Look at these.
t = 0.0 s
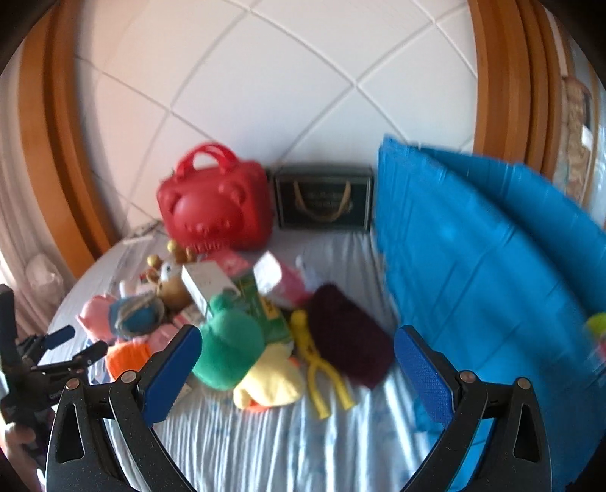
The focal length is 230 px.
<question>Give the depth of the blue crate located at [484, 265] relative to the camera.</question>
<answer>12.6 cm</answer>
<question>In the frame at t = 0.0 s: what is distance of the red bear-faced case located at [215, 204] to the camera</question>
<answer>50.6 cm</answer>
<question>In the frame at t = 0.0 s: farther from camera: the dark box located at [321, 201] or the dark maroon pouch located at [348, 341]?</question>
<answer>The dark box</answer>
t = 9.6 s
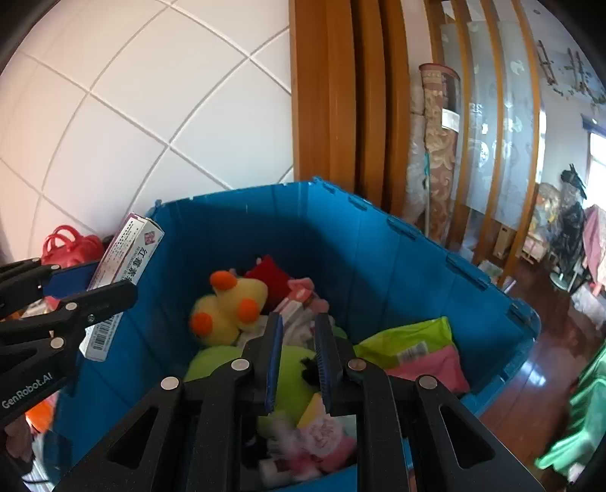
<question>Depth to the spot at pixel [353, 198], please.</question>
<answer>39.8 cm</answer>
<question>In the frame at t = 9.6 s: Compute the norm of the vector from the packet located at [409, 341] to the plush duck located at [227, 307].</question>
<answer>29.5 cm</answer>
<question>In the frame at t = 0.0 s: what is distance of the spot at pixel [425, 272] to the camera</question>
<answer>22.6 cm</answer>
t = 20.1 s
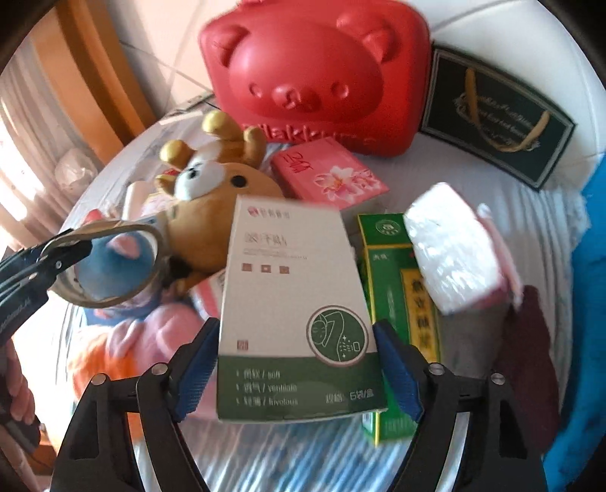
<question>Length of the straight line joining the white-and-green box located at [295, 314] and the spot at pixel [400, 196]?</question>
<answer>22.6 cm</answer>
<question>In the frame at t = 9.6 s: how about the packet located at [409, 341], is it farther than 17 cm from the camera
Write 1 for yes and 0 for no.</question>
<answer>1</answer>
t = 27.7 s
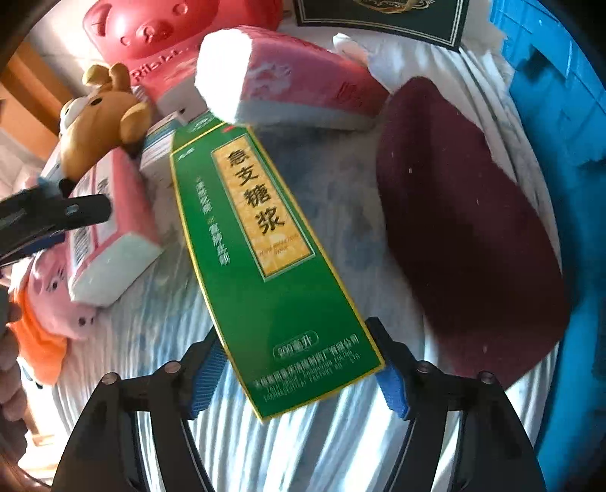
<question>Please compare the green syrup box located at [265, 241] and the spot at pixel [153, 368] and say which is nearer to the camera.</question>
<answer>The green syrup box located at [265, 241]</answer>
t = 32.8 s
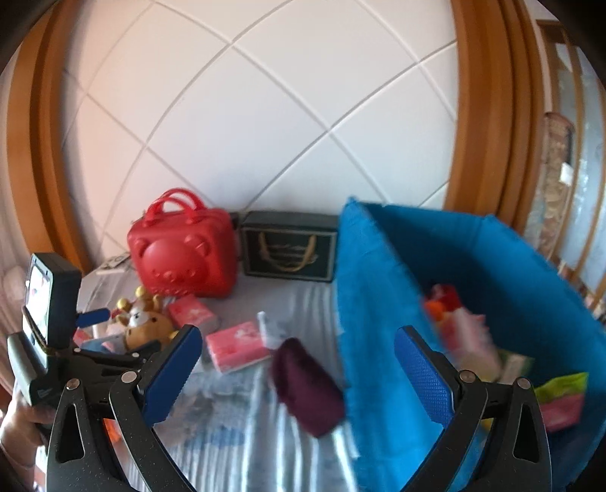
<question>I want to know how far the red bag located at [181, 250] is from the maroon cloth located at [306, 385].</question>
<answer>40.1 cm</answer>
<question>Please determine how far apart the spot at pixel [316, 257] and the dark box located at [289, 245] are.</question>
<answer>8.0 cm</answer>
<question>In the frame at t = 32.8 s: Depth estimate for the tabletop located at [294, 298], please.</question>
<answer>62.5 cm</answer>
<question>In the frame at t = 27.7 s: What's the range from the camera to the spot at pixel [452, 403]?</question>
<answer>5.5 cm</answer>
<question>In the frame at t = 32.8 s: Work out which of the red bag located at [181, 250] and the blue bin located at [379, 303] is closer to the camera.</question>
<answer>The blue bin</answer>
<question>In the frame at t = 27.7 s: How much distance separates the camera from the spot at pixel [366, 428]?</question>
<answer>10.5 cm</answer>
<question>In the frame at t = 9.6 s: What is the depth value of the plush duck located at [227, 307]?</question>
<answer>38.9 cm</answer>
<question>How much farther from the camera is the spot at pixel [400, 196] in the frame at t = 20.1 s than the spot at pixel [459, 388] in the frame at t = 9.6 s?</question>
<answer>8.2 cm</answer>
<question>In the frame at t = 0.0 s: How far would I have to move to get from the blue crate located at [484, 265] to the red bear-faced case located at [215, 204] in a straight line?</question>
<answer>51.5 cm</answer>
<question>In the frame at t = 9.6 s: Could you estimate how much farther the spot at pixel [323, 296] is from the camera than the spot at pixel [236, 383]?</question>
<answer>49.1 cm</answer>
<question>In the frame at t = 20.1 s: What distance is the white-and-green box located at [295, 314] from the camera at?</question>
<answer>10.4 cm</answer>
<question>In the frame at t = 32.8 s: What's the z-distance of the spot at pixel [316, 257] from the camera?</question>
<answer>64.3 cm</answer>
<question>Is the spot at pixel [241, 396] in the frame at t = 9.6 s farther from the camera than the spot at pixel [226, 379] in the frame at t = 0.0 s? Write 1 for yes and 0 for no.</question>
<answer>0</answer>
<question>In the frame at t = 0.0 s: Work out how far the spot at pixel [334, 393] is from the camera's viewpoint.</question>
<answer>31.2 cm</answer>
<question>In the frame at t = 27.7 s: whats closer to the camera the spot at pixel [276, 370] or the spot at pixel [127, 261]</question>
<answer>The spot at pixel [276, 370]</answer>
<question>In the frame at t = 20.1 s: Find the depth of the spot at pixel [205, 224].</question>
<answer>18.0 cm</answer>
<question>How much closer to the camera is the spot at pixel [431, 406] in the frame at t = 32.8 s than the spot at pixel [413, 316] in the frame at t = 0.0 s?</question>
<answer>19.2 cm</answer>
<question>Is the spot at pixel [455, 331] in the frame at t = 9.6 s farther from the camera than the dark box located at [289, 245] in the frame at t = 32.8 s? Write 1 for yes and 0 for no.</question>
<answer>0</answer>
